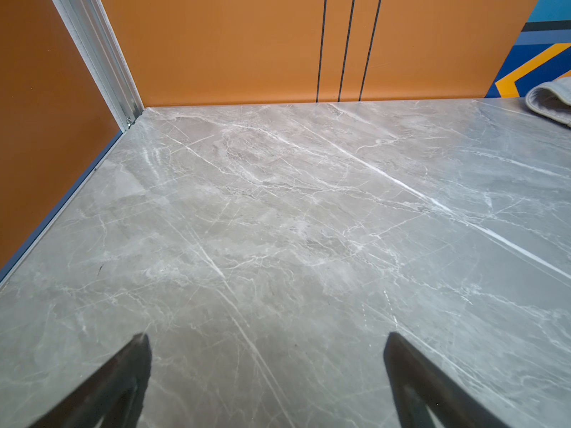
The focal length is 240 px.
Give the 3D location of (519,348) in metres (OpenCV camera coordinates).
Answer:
(0.147, 0.079, 0.164)

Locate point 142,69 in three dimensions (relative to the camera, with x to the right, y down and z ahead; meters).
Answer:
(-0.242, -0.228, 0.385)

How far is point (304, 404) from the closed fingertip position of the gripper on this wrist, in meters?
0.07

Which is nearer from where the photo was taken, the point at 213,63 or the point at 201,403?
the point at 201,403

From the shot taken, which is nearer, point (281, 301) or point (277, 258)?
point (281, 301)

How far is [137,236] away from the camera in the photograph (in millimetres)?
219

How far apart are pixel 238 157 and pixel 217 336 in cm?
19.5

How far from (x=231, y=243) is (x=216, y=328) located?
0.07 m

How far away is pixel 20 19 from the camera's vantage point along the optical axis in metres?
0.25

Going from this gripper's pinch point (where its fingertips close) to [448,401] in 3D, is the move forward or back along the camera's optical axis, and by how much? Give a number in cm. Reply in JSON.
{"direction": "back", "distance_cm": 2.7}

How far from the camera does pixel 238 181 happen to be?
0.27m

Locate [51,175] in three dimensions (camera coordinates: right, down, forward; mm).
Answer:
(-308, -48, 292)

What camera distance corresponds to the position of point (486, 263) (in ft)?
0.66

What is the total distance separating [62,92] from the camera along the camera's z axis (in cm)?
30.4

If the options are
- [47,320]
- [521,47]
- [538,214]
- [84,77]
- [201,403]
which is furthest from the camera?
[521,47]

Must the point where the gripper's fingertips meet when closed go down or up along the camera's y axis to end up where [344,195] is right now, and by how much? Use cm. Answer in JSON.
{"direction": "up", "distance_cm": 6.7}

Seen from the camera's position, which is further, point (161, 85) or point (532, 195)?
point (161, 85)

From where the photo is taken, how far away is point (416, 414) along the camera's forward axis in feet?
0.27

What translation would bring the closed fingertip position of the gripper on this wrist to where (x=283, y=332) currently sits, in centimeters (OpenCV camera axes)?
(0.6, 2.7, 7.3)

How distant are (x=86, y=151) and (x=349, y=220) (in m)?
0.40

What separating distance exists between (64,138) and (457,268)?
475 millimetres

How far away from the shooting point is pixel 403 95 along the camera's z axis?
1.381ft

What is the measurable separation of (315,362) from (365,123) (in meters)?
0.29

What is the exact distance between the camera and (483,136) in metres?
0.32

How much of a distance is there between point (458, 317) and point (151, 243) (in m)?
0.25

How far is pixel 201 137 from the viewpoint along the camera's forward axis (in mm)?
324

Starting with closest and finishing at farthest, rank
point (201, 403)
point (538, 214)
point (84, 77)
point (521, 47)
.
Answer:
point (201, 403) < point (538, 214) < point (84, 77) < point (521, 47)
